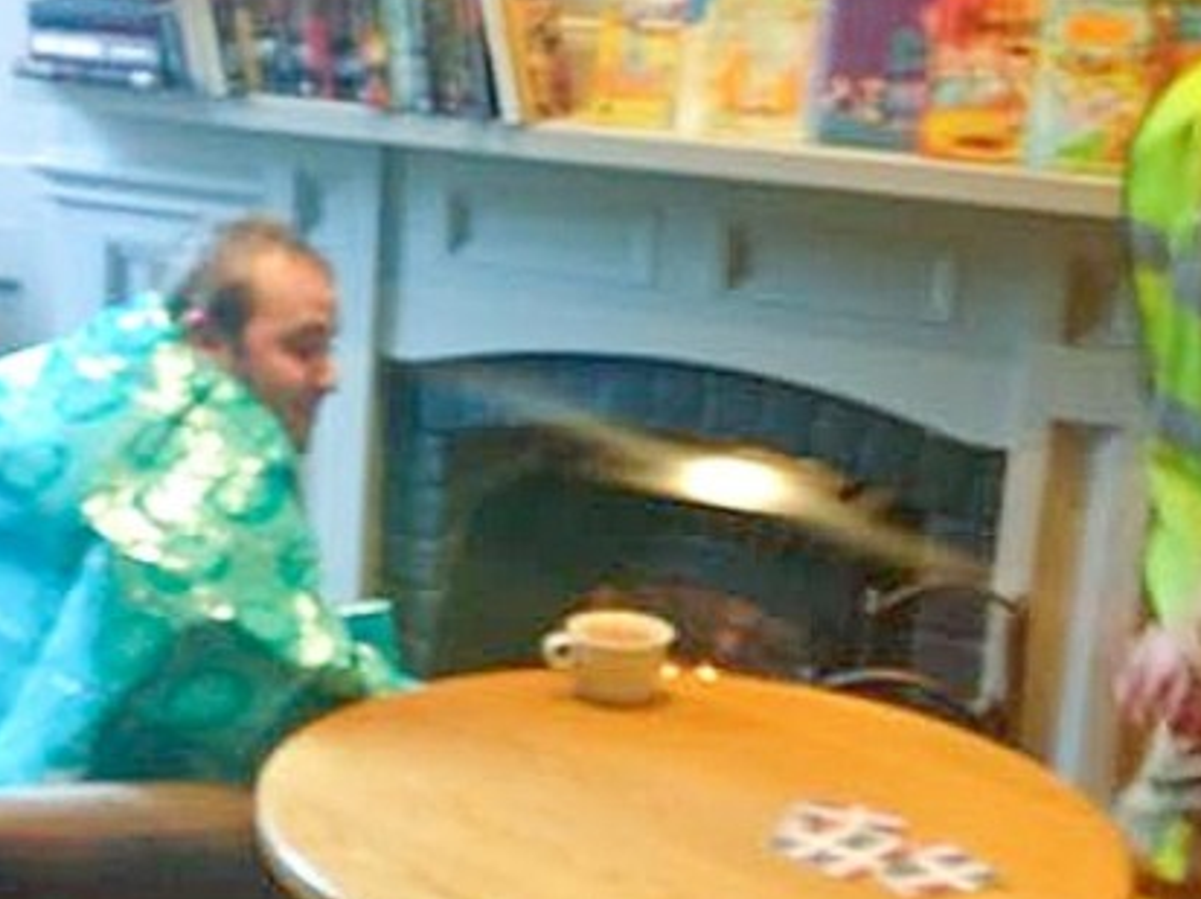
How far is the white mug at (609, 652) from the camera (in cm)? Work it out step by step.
Edge pixels: (541, 651), (674, 651)
Physical size ≈ 11.9 cm
Size in the image = 674 - 541 = 133 px
Focal length ≈ 2460 px
Distance from the camera = focal length · physical size / size in the image = 2460 · 11.9 / 133 = 220.1 cm
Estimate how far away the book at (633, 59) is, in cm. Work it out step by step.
Edge pixels: (652, 11), (631, 130)
Physical size ≈ 15.5 cm
Size in the image = √((652 - 631)² + (130 - 11)²) = 121 px
Distance from the camera = focal length · physical size / size in the image = 2460 · 15.5 / 121 = 315.1 cm
